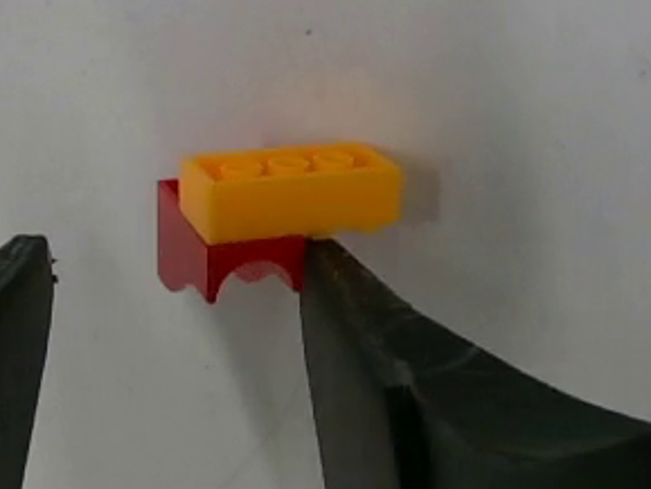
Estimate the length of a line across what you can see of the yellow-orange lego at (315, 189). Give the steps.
Real size ≈ 3.5 cm
Edge pixels: (180, 200), (402, 183)
Size in pixels = sqrt((402 - 180)^2 + (200 - 183)^2) = 223 px
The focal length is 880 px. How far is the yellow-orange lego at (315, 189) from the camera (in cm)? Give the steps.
Distance = focal length * real size / size in pixels = 880 * 3.5 / 223 = 13.8 cm
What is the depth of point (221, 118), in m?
0.16
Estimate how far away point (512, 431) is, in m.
0.07
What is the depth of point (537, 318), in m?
0.15
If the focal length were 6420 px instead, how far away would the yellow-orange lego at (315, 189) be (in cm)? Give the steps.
Distance = focal length * real size / size in pixels = 6420 * 3.5 / 223 = 100.8 cm
